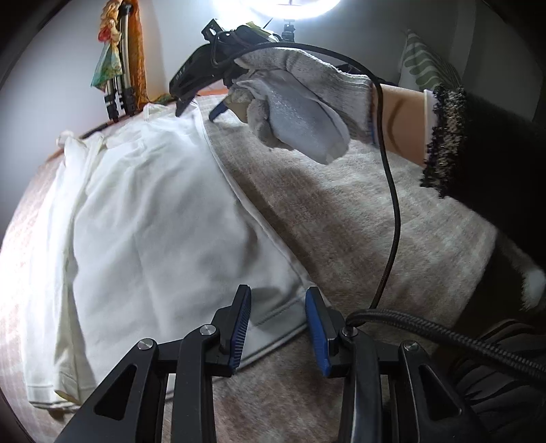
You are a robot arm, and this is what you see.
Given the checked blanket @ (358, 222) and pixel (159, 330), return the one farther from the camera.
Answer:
My answer is the checked blanket @ (358, 222).
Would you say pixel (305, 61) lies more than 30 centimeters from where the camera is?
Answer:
no
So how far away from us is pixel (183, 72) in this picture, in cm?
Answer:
Its depth is about 16.5 centimeters.
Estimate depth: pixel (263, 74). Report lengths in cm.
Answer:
It's 15.2 centimeters away.
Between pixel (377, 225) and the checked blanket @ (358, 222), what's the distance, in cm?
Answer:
I get 2.0 centimeters.
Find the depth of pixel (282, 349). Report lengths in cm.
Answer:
11.1 centimeters from the camera.
